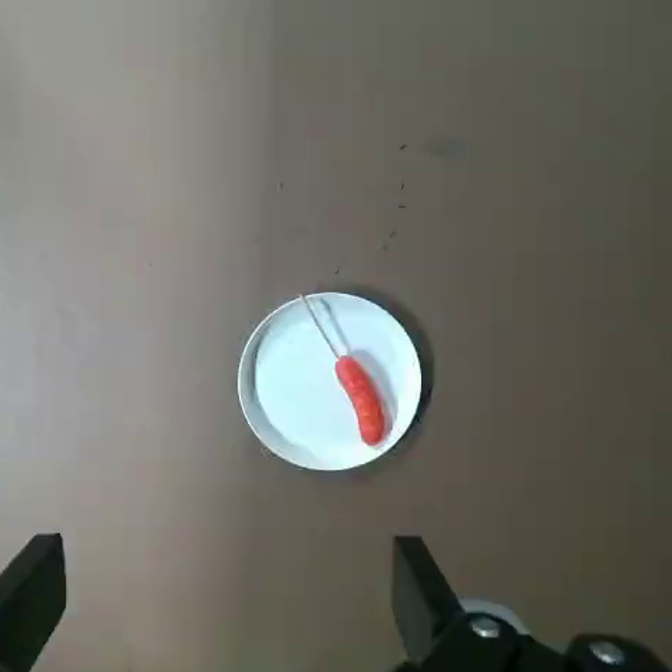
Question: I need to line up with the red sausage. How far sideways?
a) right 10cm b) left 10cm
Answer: a

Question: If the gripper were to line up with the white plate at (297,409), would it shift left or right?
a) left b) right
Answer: b

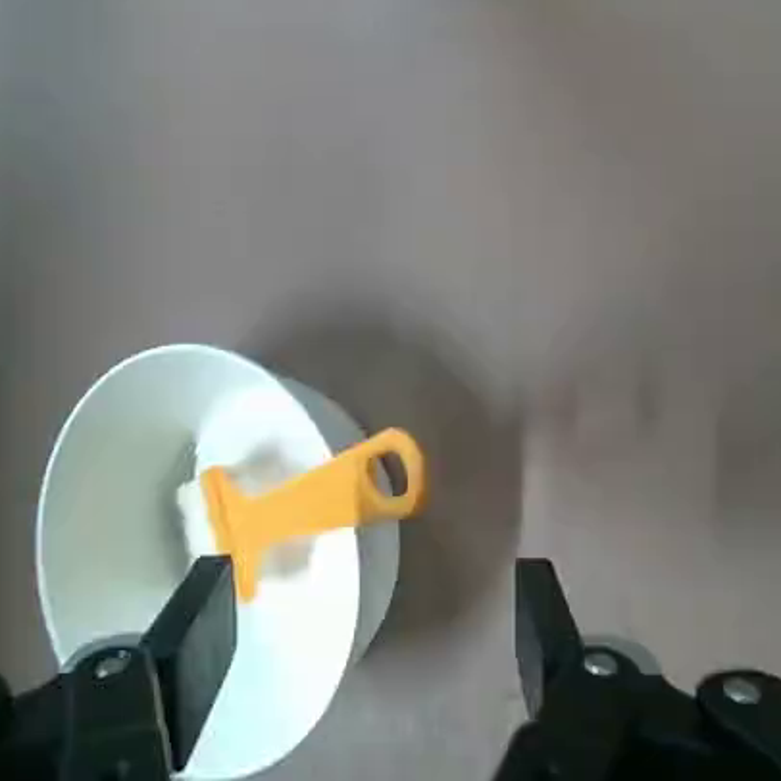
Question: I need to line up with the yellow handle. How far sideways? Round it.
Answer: left 1cm

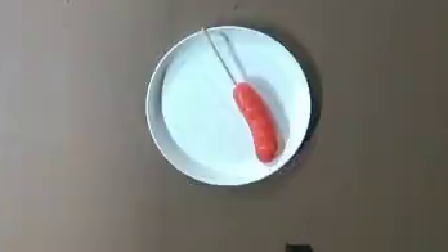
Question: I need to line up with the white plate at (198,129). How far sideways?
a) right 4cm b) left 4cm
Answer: a

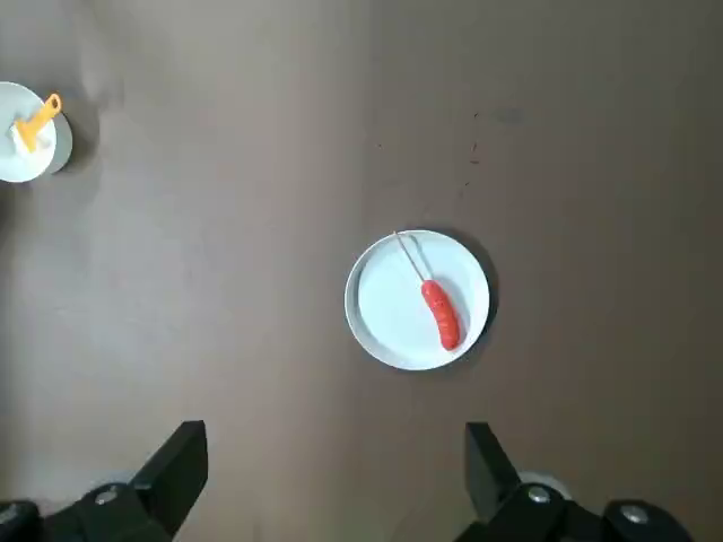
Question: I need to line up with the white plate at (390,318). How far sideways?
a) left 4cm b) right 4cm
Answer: b

